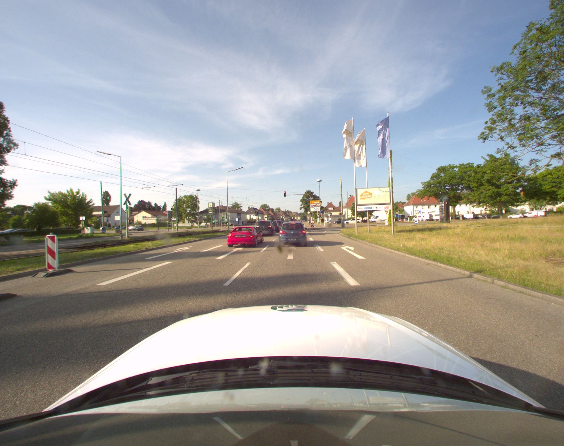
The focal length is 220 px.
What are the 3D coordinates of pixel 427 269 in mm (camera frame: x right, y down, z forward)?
(4469, 1391, 6785)

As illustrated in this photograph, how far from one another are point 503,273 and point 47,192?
73575 millimetres

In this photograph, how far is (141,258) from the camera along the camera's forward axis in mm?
9460

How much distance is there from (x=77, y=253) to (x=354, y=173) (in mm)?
20318

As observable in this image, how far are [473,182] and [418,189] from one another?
66.9 feet

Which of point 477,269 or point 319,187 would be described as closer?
point 477,269

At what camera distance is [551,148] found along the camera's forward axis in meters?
9.46

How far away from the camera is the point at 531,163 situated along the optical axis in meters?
9.02

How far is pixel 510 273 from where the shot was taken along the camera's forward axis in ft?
18.1

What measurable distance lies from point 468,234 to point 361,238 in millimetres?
8504

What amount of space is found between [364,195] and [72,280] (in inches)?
801

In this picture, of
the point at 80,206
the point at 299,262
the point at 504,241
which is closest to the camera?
the point at 299,262

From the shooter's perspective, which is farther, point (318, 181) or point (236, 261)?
point (318, 181)

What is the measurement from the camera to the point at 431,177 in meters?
54.0

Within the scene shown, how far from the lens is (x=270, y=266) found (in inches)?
295

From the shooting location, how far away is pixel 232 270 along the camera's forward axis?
6909mm

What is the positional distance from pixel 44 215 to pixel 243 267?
58.6 metres

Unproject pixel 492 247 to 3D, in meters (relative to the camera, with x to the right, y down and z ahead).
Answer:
(10.20, 1.17, 10.61)

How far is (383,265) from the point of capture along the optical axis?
7.53 metres

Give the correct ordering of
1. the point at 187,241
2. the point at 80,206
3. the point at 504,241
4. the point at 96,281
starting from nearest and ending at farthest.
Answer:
the point at 96,281 → the point at 504,241 → the point at 187,241 → the point at 80,206

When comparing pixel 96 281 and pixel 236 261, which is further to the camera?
pixel 236 261

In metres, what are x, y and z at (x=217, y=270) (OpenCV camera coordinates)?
(-2.00, 1.45, 6.94)

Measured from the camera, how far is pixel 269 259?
8898 millimetres
